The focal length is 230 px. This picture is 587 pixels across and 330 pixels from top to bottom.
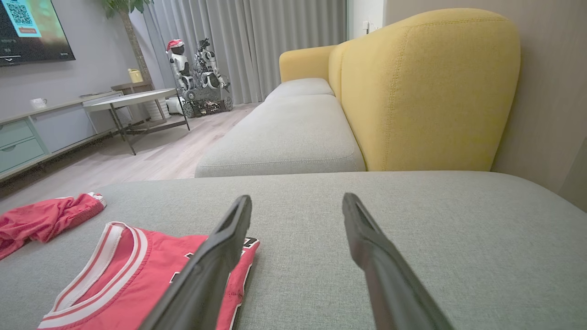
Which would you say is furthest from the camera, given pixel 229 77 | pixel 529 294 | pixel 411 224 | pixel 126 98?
pixel 229 77

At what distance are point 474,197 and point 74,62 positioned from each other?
357.1cm

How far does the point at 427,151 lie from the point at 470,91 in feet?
0.515

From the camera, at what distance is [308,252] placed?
0.299 metres

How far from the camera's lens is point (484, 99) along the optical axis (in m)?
0.502

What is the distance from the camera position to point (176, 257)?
267mm

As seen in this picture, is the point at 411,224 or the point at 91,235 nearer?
the point at 411,224

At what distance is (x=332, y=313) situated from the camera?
9.14 inches

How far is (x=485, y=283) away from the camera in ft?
0.784

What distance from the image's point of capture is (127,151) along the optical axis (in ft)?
7.144

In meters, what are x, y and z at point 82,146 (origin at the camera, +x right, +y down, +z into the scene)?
(-2.396, -0.416, 2.482)

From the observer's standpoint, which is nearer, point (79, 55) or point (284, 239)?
point (284, 239)

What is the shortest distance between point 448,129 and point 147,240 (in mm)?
657

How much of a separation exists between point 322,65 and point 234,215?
9.650ft

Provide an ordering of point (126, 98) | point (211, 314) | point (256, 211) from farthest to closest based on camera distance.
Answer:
point (126, 98) → point (256, 211) → point (211, 314)

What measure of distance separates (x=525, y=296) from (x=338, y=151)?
54.1 centimetres

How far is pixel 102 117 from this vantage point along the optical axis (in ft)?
7.588

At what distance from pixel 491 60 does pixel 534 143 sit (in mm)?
208

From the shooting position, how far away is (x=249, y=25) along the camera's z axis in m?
3.325

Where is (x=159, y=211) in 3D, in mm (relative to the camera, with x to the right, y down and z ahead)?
(-259, 55, 431)

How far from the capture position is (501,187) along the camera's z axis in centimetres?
40.6

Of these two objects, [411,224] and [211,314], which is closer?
[211,314]

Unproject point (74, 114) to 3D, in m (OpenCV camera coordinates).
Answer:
(-2.052, -0.642, 2.024)
